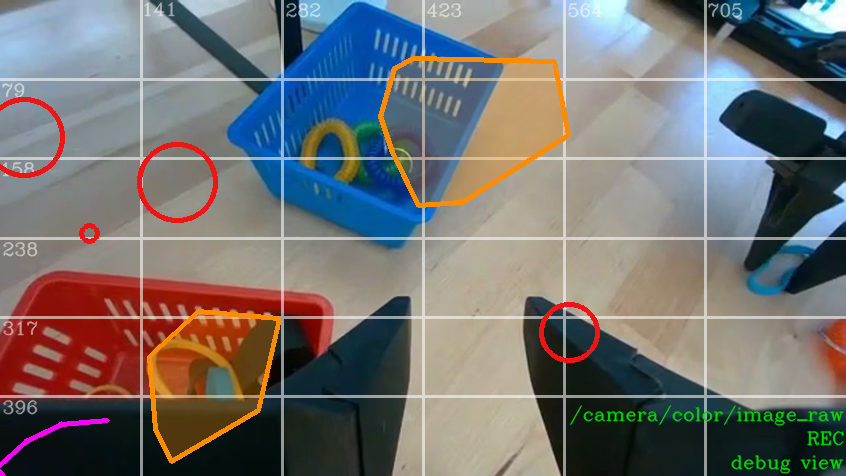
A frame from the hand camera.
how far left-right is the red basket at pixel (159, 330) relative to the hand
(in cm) 13.2 cm left to line up with the red basket at pixel (159, 330).
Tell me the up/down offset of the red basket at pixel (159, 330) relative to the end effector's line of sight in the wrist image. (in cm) That's 4.8 cm down, gripper frame.
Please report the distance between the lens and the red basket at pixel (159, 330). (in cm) Close to 19.3 cm.
